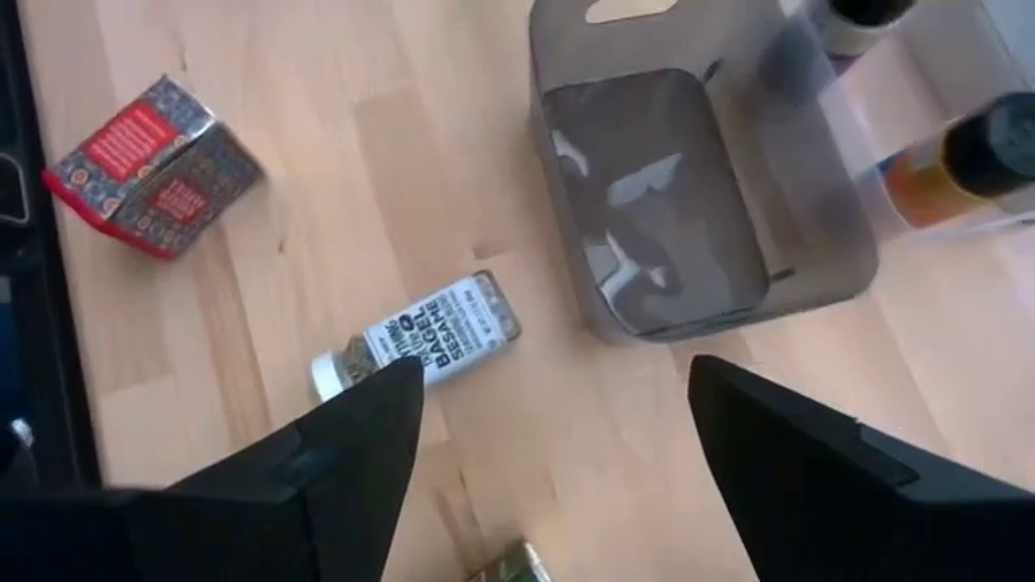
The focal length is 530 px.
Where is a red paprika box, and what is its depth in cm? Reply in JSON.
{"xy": [159, 170], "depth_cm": 26.2}
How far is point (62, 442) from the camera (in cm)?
28.6
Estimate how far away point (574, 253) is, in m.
0.30
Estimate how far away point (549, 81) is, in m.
0.34
